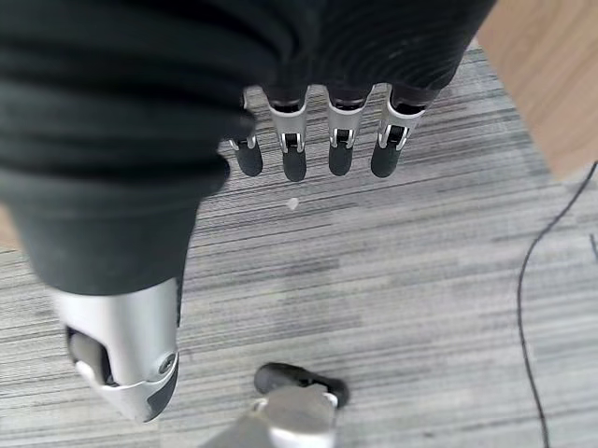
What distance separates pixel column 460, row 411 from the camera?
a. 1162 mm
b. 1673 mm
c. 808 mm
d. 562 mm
d
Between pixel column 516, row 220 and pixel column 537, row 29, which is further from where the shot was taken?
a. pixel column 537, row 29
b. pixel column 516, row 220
b
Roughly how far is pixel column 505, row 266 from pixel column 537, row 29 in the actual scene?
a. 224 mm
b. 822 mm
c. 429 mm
c
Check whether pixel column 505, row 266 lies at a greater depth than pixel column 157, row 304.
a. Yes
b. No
a
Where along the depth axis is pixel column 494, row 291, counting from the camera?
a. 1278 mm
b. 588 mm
b
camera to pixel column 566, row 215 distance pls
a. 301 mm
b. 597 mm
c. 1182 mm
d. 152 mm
b
